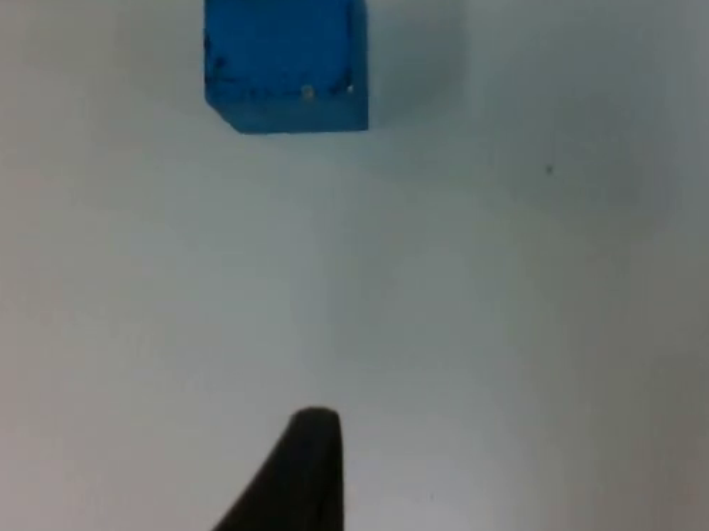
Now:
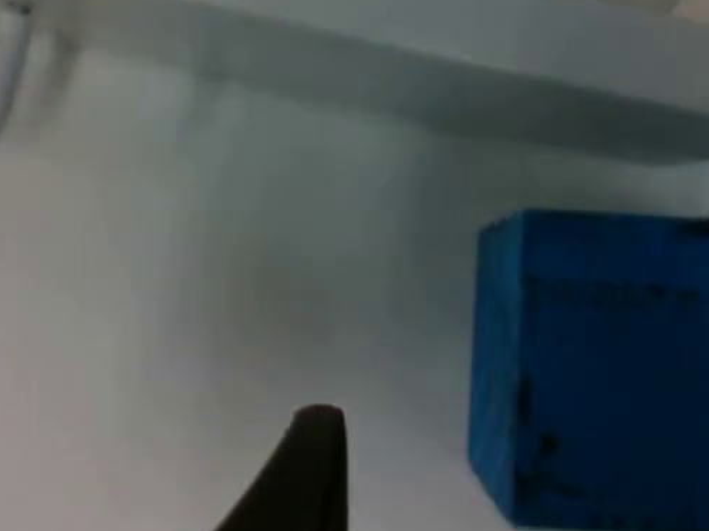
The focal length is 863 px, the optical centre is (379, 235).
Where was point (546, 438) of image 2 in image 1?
[219, 59]
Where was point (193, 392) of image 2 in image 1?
[89, 110]
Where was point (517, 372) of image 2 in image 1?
[205, 32]
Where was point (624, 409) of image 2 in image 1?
[254, 43]
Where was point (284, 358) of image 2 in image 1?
[136, 88]
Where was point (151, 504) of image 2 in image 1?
[69, 168]
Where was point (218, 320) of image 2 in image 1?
[99, 72]
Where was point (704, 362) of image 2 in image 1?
[291, 18]
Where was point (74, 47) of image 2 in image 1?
out of view
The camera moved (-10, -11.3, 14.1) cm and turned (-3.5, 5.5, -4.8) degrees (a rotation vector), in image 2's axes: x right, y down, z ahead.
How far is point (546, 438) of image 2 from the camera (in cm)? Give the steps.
In image 1: (219, 59)
Lens distortion: small
With the camera's turn undone = (219, 59) rotated by (3.5, -5.5, 4.8) degrees = (147, -18)
Disparity in y = -18 - 438 = -456 px
Pixels from centre = -18 - 235 = -253 px
Depth = (focal length × move down - pixels from centre × move ahead) / disparity = (863 × (-11.3) - (-253) × 14.1) / (-456) = (-9751.9 - (-3567.3)) / (-456) = -6184.6 / (-456) = 13.6 cm
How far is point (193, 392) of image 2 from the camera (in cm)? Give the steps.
In image 1: (89, 110)
Lens distortion: small
With the camera's turn undone = (89, 110) rotated by (3.5, -5.5, 4.8) degrees = (4, 21)
Disparity in y = 21 - 392 = -371 px
Pixels from centre = 21 - 235 = -214 px
Depth = (focal length × move down - pixels from centre × move ahead) / disparity = (863 × (-11.3) - (-214) × 14.1) / (-371) = (-9751.9 - (-3017.4)) / (-371) = -6734.5 / (-371) = 18.2 cm
